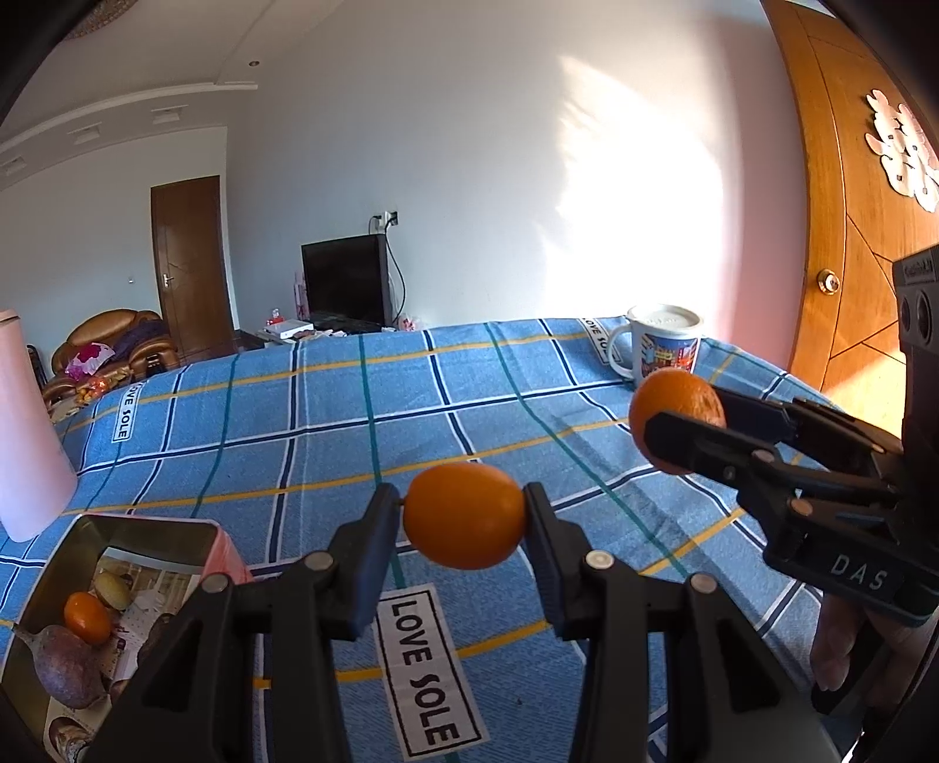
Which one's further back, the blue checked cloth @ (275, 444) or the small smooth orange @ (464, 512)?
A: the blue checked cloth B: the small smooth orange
A

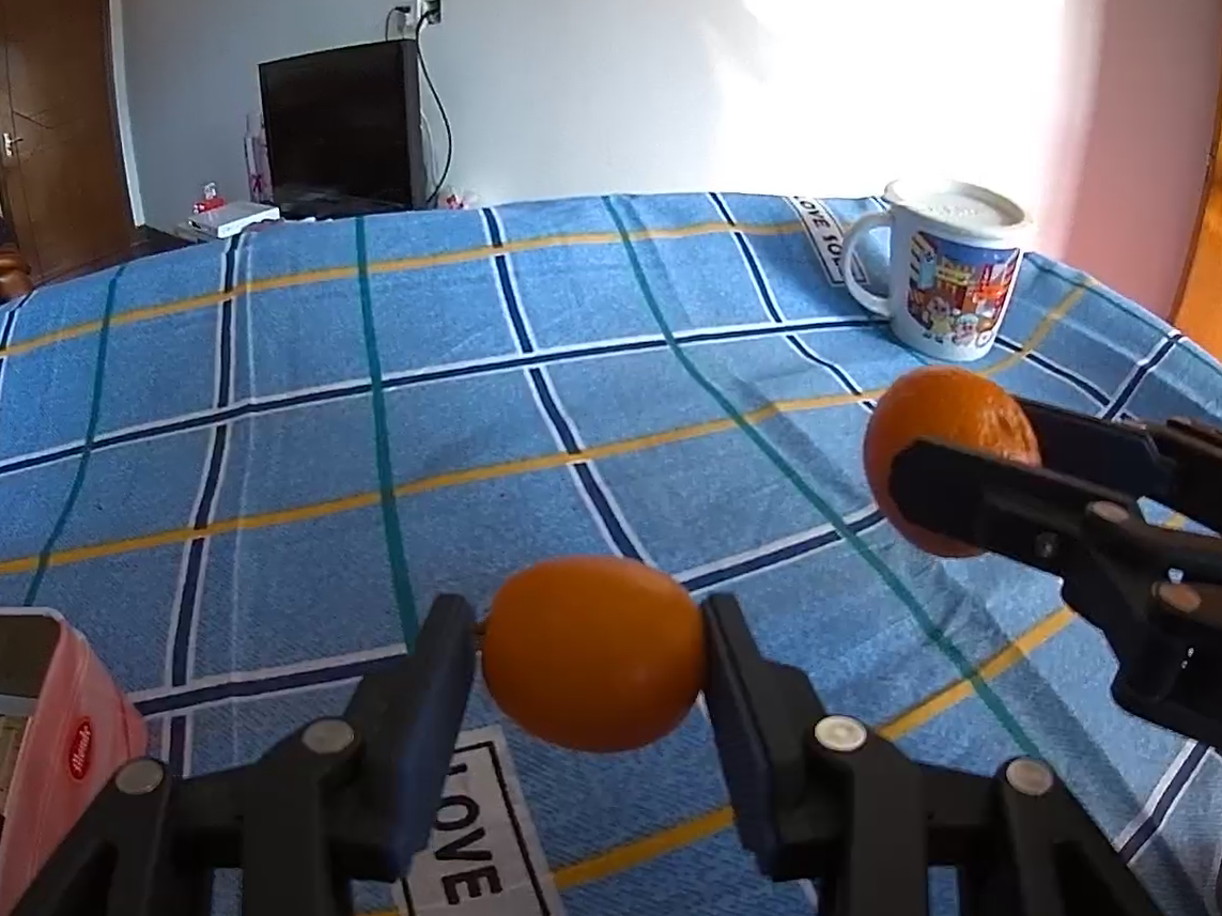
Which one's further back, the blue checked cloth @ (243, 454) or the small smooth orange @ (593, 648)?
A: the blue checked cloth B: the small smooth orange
A

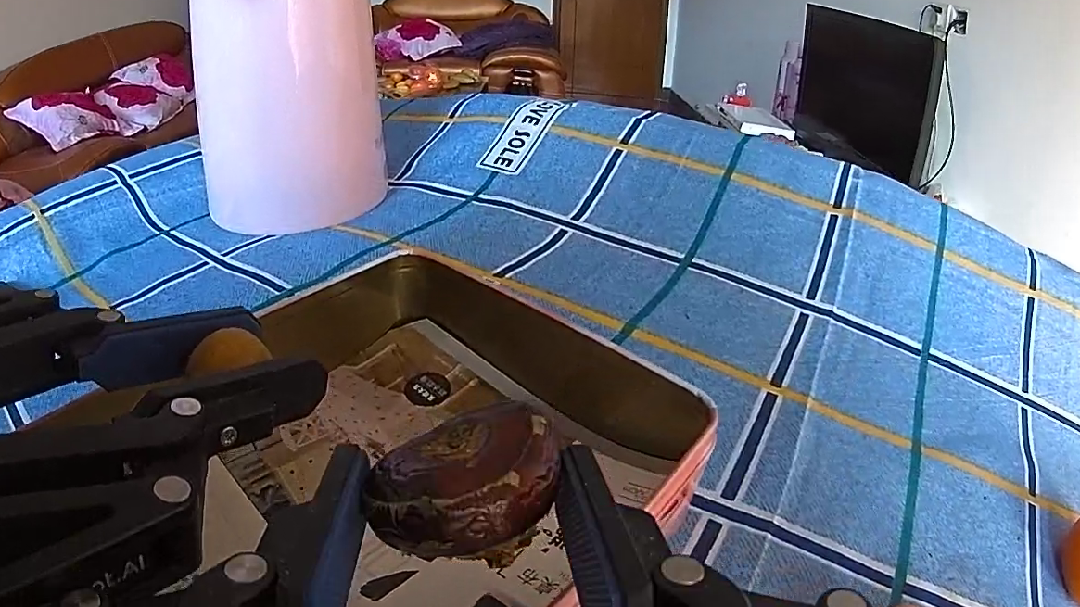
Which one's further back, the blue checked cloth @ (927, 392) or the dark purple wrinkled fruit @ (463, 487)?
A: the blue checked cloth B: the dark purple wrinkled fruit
A

